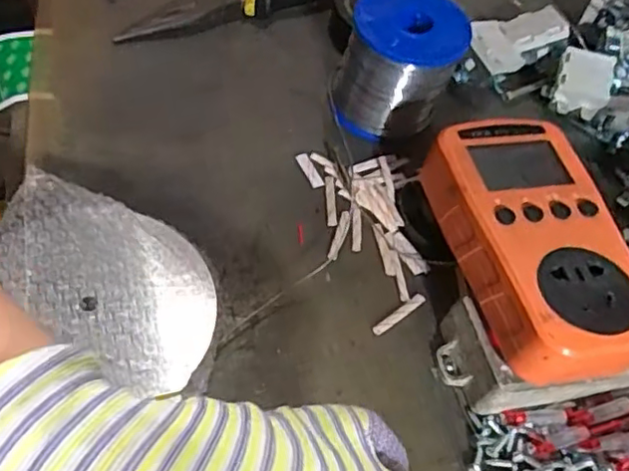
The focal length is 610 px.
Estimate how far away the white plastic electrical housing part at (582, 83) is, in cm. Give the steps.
Edges: (600, 53), (584, 120)
True span ≈ 4.4 cm
Span in the image = √((600 − 584)² + (120 − 53)²) = 69 px
Depth = focal length × true span ÷ span in the image = 610 × 4.4 ÷ 69 = 38.9 cm
